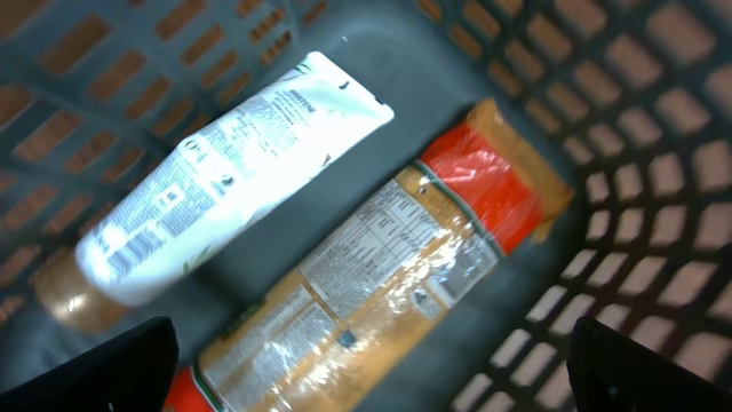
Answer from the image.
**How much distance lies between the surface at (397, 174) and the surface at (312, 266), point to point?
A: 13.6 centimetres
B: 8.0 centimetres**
B

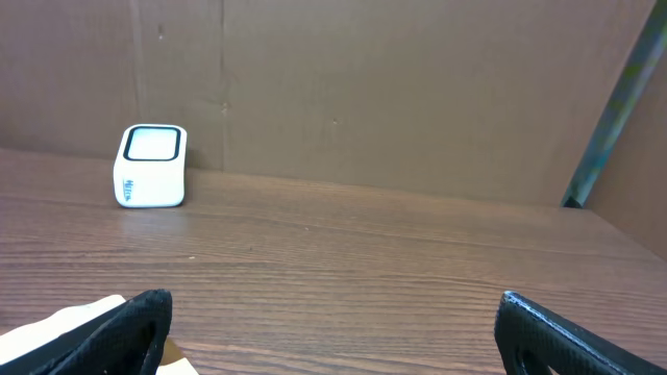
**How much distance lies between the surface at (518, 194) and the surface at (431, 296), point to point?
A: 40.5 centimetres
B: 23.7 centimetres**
A

